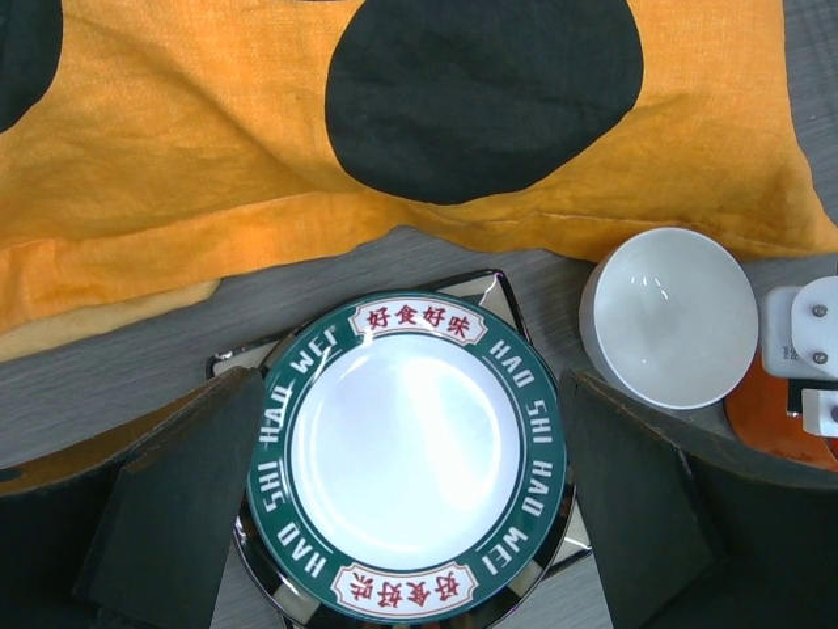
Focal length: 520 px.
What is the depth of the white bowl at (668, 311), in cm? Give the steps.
Real size ~ 12.0 cm
Edge pixels: (590, 276), (752, 357)
Size in the image = sqrt((752 - 590)**2 + (357 - 276)**2) = 181 px
Depth = focal length * real size / size in the image = 520 * 12.0 / 181 = 34.5 cm
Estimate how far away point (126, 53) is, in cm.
21.0
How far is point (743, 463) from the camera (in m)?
0.079
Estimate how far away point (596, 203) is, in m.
0.330
